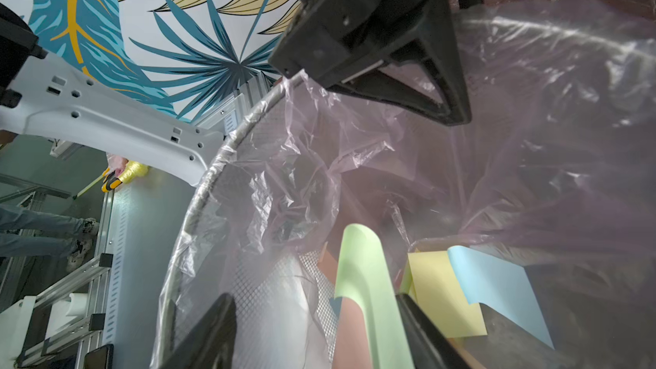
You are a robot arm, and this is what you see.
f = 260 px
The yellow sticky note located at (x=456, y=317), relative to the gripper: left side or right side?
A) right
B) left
A
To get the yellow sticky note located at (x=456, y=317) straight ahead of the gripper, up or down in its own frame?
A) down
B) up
A
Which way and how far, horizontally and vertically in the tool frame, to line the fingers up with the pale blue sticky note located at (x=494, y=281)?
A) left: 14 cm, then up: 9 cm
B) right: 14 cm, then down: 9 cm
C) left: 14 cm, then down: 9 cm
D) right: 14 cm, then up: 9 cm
B
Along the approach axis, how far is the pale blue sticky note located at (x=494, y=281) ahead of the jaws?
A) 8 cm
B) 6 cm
A
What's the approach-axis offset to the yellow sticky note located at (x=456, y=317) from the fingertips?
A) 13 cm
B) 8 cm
B
